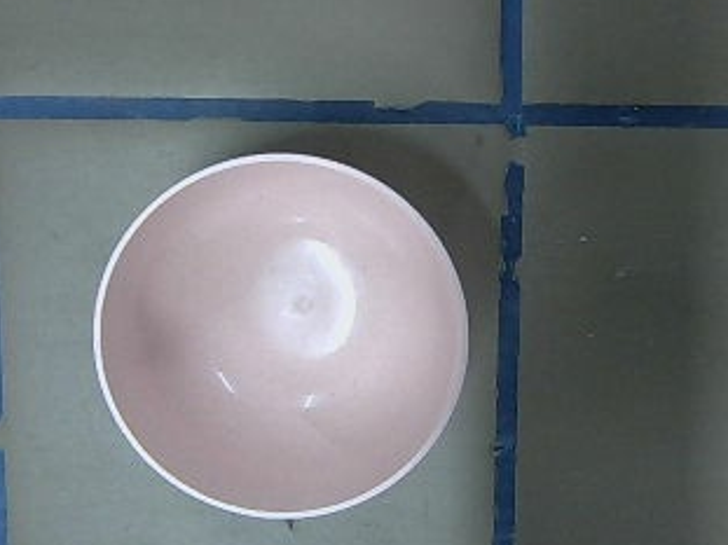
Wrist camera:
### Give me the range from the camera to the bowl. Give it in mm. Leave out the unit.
491

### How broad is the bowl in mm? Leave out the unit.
150

